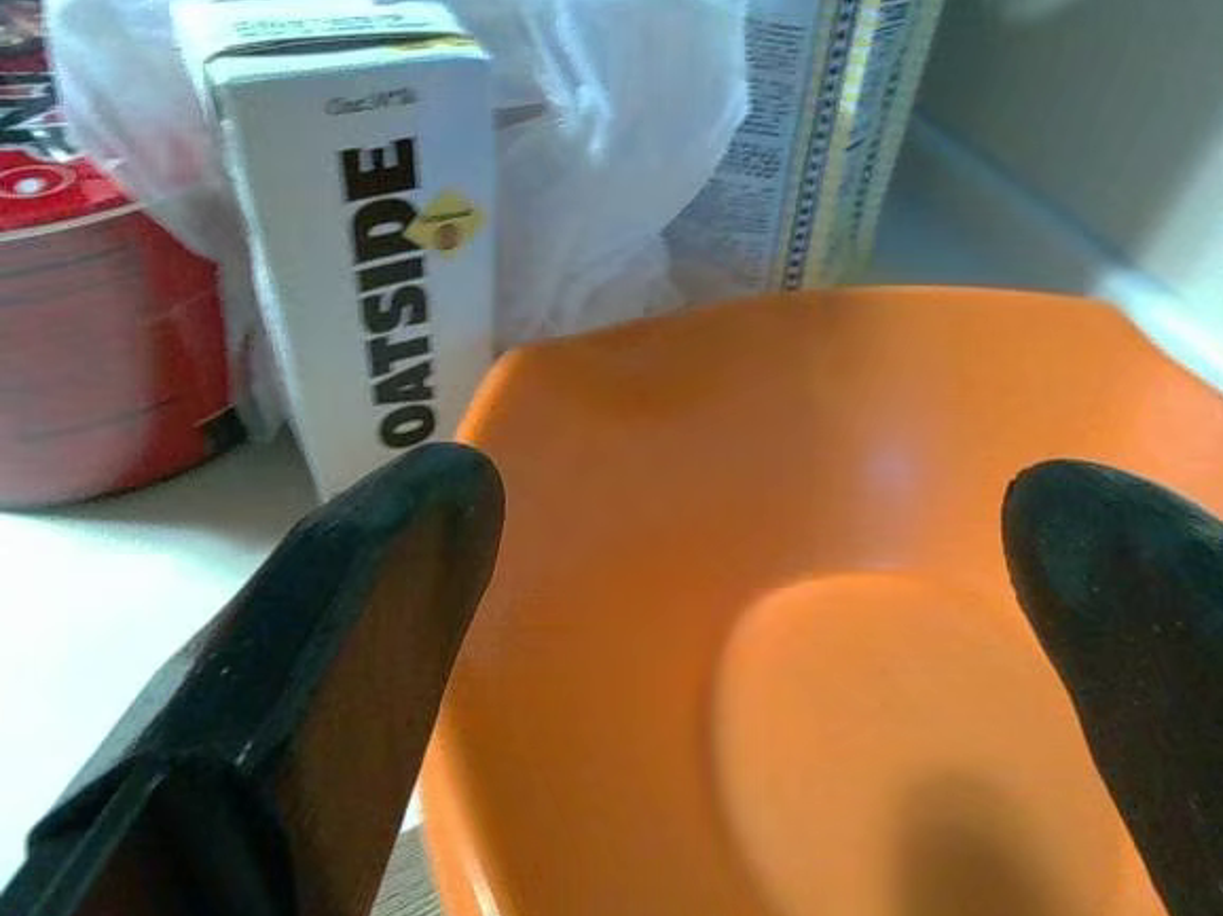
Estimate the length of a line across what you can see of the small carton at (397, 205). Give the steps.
Physical size ≈ 4.4 cm
Endpoints: (252, 249), (491, 178)
Size in pixels = √((491 − 252)² + (249 − 178)²) = 249 px
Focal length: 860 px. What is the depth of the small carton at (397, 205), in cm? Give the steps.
Distance from the camera = focal length × physical size ÷ size in pixels = 860 × 4.4 ÷ 249 = 15.2 cm
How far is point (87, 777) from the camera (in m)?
0.056
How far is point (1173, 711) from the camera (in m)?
0.072
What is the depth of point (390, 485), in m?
0.083
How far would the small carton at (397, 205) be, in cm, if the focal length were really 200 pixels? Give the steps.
Distance from the camera = focal length × physical size ÷ size in pixels = 200 × 4.4 ÷ 249 = 3.5 cm
